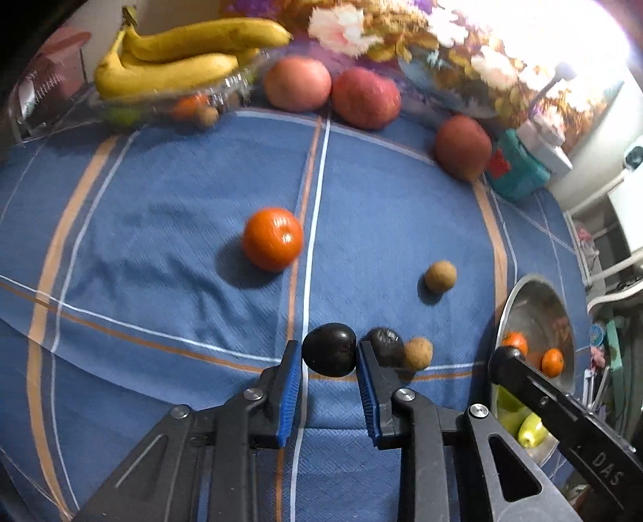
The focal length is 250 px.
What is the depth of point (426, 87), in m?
0.224
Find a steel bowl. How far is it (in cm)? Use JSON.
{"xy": [534, 312], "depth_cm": 22.3}
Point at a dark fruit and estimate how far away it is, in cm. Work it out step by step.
Position in the image: (329, 348)
Endpoints: (302, 350), (356, 350)
Size in pixels = 356 − 302 = 54 px
Physical size ≈ 2.7 cm
Distance = focal length × physical size ÷ size in pixels = 250 × 2.7 ÷ 54 = 12.5 cm
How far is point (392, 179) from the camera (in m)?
0.215
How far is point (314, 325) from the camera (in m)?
0.157
